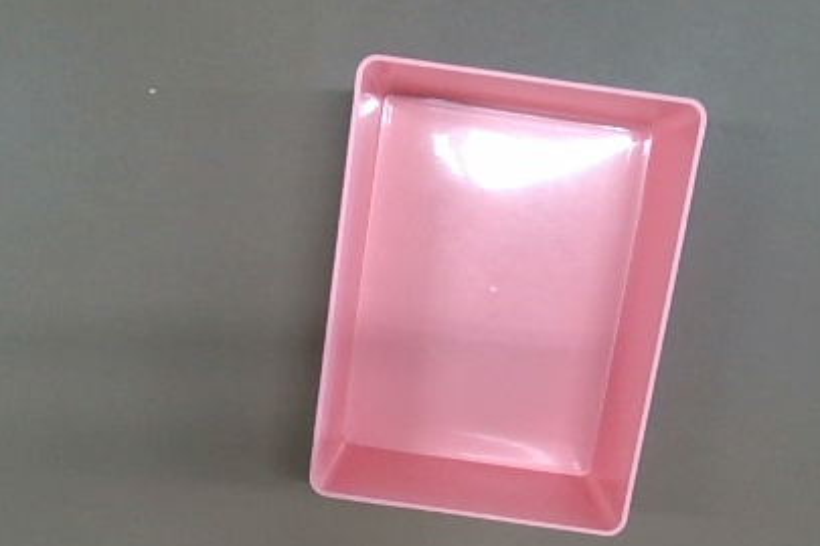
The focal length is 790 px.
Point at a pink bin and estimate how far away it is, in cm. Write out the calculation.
Pixel: (515, 207)
Edge pixels: (472, 514), (533, 78)
Span in the image = √((533 − 472)² + (514 − 78)²) = 440 px
True span ≈ 32.8 cm
Distance = focal length × true span ÷ span in the image = 790 × 32.8 ÷ 440 = 58.9 cm
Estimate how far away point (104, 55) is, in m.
0.631
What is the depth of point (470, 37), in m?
0.616
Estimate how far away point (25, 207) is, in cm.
66.0
